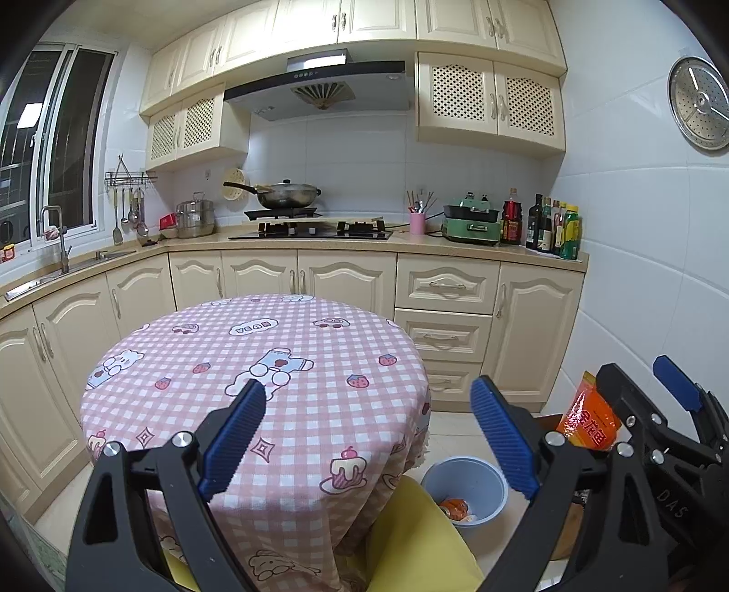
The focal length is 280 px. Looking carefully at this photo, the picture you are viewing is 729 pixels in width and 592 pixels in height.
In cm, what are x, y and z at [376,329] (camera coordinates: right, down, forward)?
(1.7, 4.4, 50.3)

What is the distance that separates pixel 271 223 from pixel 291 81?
28.16 inches

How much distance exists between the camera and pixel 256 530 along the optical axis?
166 mm

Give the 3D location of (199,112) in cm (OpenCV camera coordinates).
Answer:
(-103.2, -118.7, 119.1)

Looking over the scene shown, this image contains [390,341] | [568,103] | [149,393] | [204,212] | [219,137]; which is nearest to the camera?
[149,393]

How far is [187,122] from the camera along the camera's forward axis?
1.222 metres

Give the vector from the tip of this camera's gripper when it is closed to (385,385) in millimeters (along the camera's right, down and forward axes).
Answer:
(23, 67, 212)

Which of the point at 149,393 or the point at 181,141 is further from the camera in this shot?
the point at 181,141

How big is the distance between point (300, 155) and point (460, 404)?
1.642m

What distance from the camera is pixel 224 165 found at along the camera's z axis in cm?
158.7

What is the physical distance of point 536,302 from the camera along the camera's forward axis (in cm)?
100.4

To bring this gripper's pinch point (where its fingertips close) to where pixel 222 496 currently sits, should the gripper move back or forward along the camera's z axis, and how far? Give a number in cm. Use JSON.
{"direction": "forward", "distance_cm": 3.9}

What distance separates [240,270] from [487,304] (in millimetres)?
1077

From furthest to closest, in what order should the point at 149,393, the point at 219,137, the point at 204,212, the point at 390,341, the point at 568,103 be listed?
the point at 204,212 → the point at 219,137 → the point at 568,103 → the point at 390,341 → the point at 149,393

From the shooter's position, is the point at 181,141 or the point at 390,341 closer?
the point at 390,341

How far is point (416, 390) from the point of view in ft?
1.103

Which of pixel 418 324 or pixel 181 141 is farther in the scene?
pixel 181 141

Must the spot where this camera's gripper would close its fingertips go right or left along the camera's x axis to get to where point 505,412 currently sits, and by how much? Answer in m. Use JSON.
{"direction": "right", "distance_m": 0.049}

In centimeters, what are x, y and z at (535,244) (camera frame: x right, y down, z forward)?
(77.6, -27.7, 111.1)

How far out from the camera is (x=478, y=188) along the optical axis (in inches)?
54.99

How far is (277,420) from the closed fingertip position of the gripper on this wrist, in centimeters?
19.5

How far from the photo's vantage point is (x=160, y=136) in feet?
4.188

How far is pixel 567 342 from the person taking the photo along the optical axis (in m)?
1.027

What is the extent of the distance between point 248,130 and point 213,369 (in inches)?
69.85

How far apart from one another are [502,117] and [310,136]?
1088 millimetres

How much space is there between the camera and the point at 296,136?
57.71 inches

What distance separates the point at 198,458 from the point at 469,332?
1.139 meters
